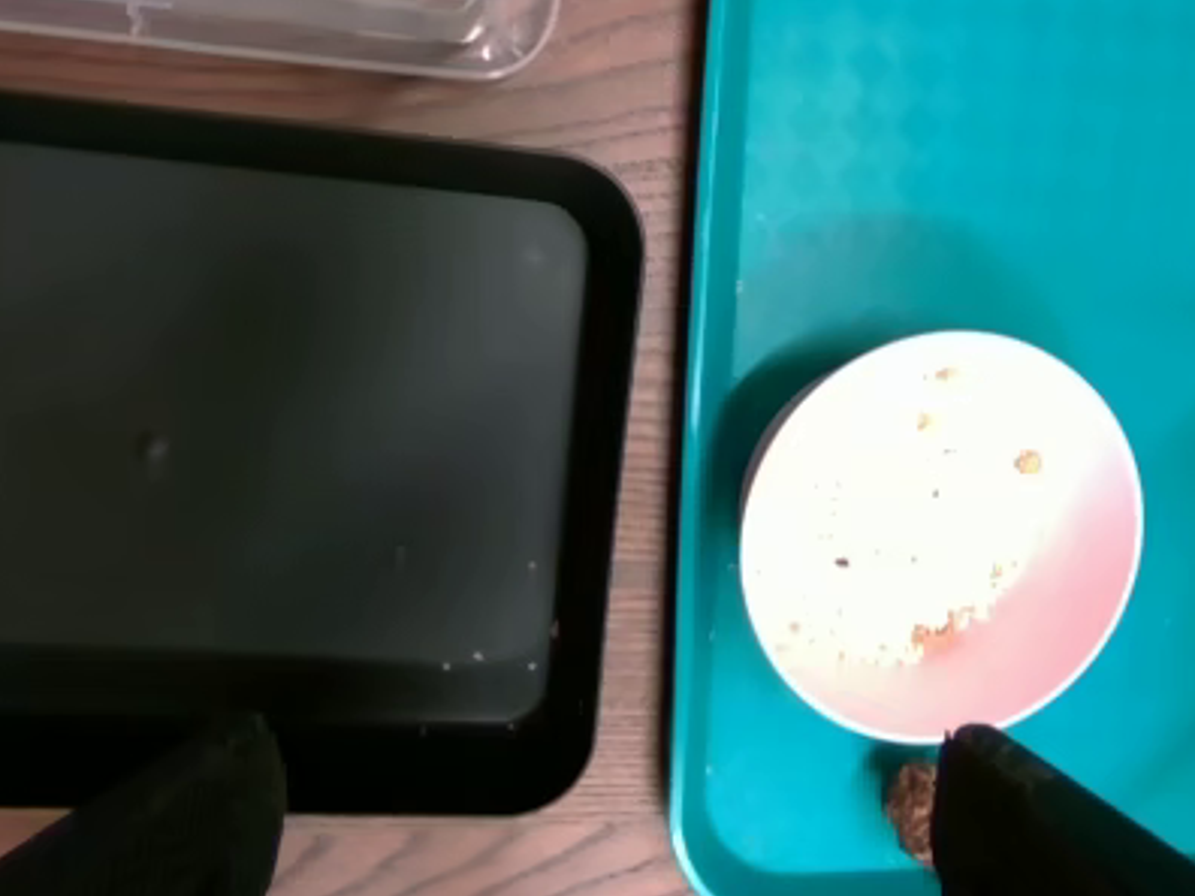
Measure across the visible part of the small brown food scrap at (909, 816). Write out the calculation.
Actual span ≈ 2.8 cm
Edge pixels: (909, 764), (909, 852)
Apparent span = 852 − 764 = 88 px
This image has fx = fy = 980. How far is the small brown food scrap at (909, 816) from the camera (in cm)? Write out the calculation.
Depth = focal length × actual span / apparent span = 980 × 2.8 / 88 = 31.2 cm
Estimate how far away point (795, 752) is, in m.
0.332
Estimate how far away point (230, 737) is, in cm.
8.5
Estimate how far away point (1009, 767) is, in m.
0.081
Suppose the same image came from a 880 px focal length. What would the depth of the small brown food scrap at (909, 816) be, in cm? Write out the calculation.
Depth = focal length × actual span / apparent span = 880 × 2.8 / 88 = 28.0 cm
